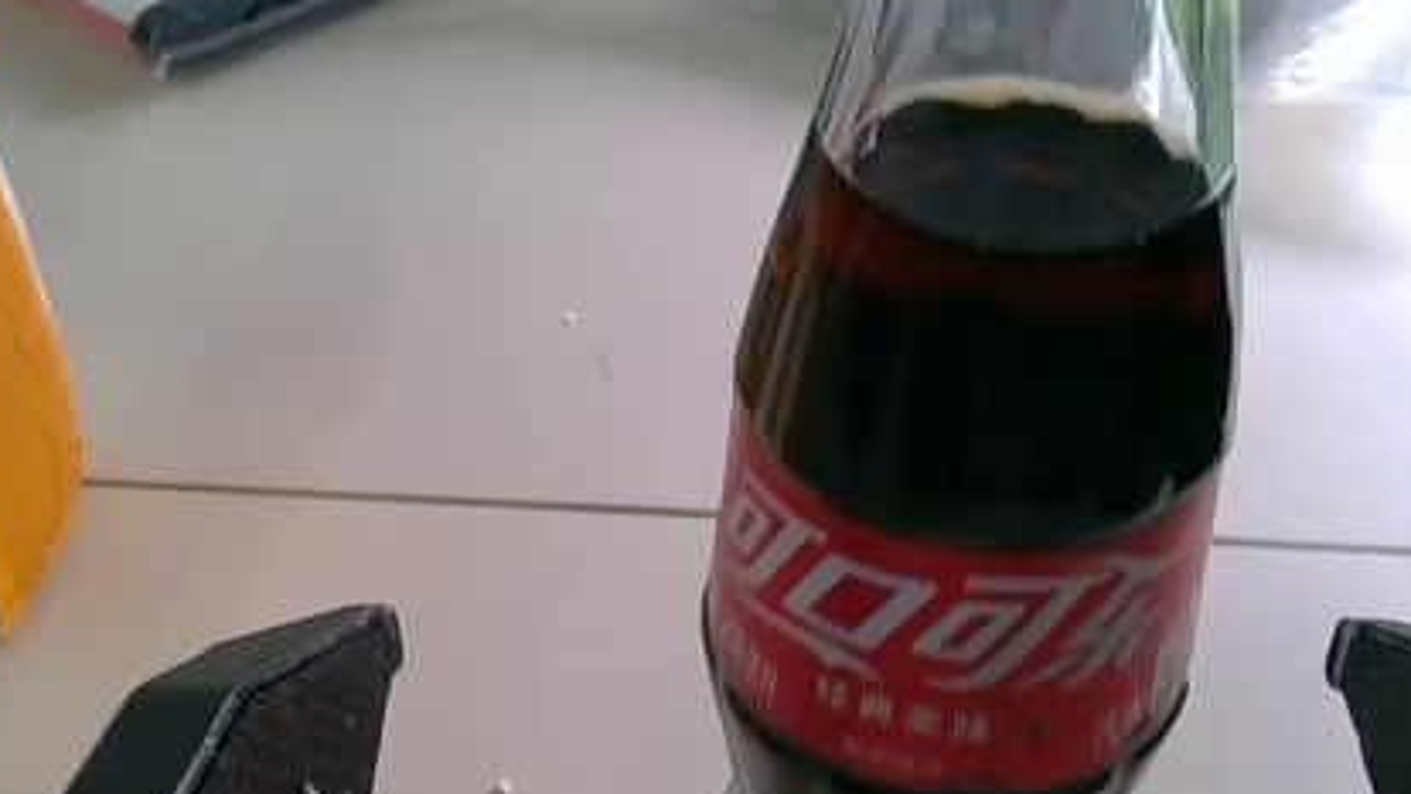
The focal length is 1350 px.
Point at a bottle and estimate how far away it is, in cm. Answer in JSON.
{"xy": [990, 325], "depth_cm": 11.6}
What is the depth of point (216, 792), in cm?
6.9
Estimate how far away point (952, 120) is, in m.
0.111
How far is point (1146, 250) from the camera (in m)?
0.117
